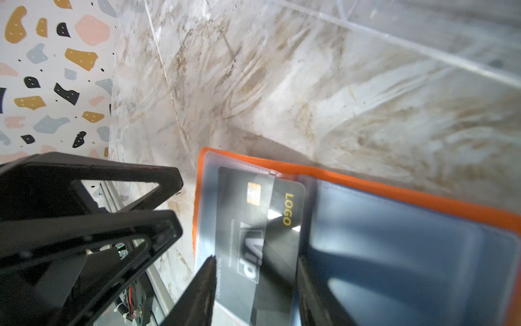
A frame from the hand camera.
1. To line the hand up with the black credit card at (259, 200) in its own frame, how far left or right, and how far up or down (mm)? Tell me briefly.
Move the gripper 2 millimetres right and 26 millimetres up.
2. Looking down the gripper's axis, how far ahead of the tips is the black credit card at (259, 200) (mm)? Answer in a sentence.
The fingertips would draw level with the black credit card at (259, 200) after a forward move of 17 millimetres.
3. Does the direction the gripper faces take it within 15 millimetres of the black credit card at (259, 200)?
no
